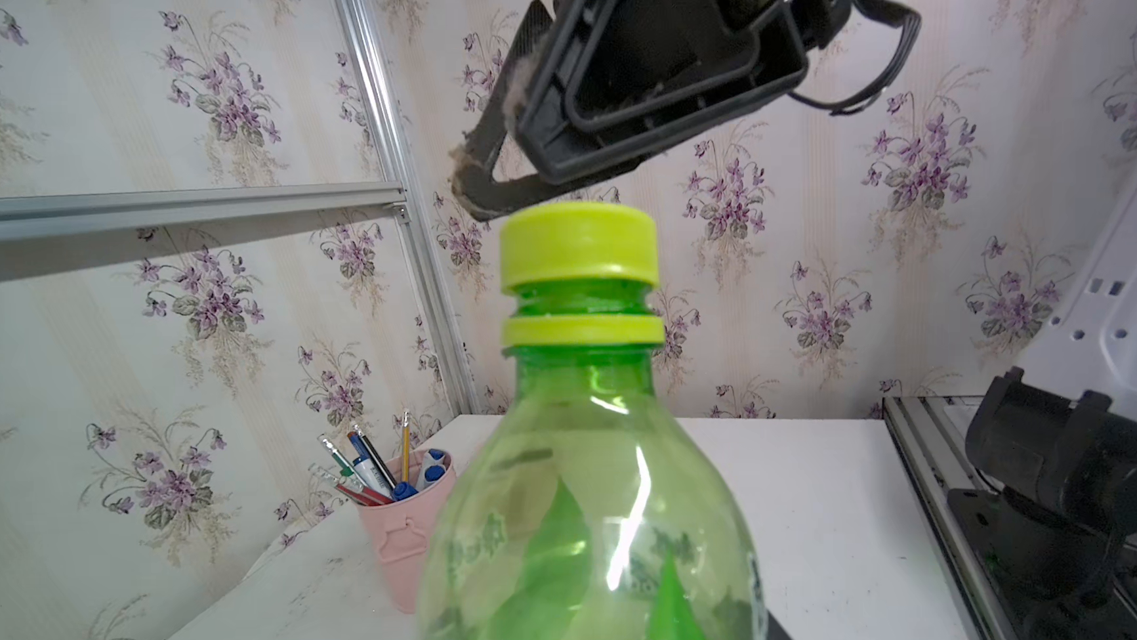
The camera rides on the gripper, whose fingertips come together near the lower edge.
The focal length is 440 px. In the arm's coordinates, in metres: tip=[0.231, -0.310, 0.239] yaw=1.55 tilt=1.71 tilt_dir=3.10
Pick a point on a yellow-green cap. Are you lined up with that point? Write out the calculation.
Yellow-green cap: pixel (577, 251)
Where the gripper would land, going straight down: (606, 626)
Offset right in the picture ≈ 0.006 m, ignoring height (the point only appears left of the landing spot because of the viewpoint)
Offset up in the picture ≈ 0.000 m
Picture right, in the arm's axes = (cos(yaw), sin(yaw)) = (cos(1.55), sin(1.55)) = (0.021, 1.000)
Picture up, in the arm's axes = (-sin(yaw), cos(yaw)) = (-1.000, 0.021)
Move = offset right × picture right + offset up × picture up = 0.006 × (0.021, 1.000) + 0.000 × (-1.000, 0.021) = (0.000, 0.006) m
Target = tip + move = (0.231, -0.310) + (0.000, 0.006) = (0.231, -0.304) m
Distance to move = √(0.000² + 0.006²) = 0.006 m
Lined up (within 0.02 m)? 0.006 < 0.02, so yes
